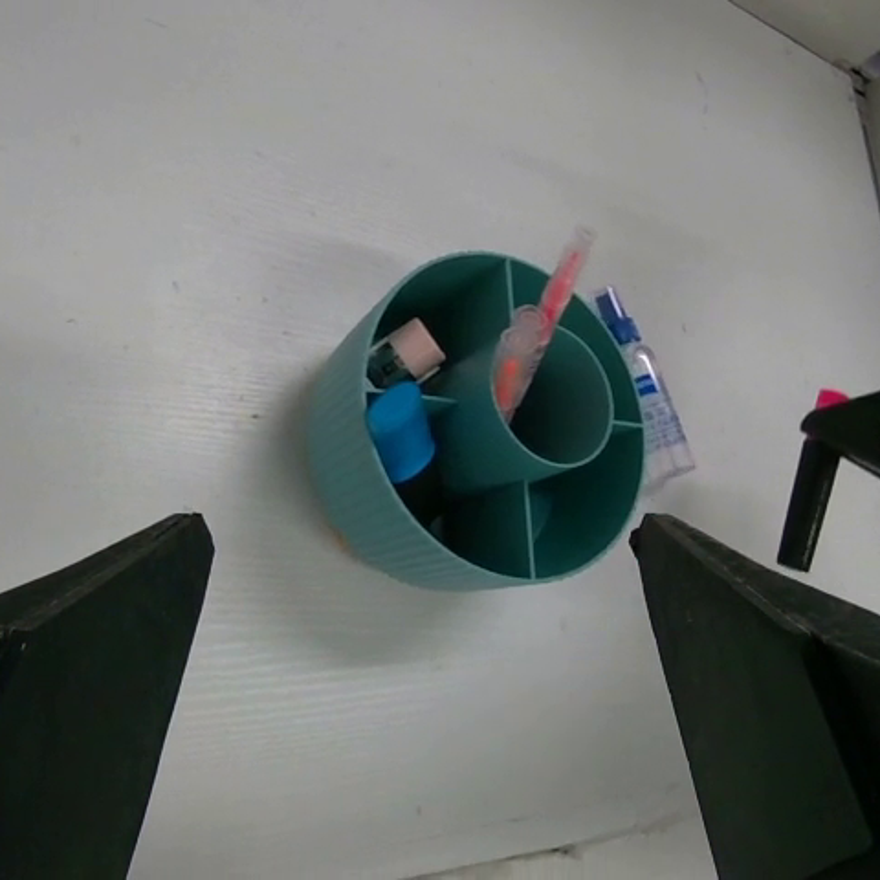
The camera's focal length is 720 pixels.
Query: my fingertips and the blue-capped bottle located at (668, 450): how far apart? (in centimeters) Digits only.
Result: 33.2
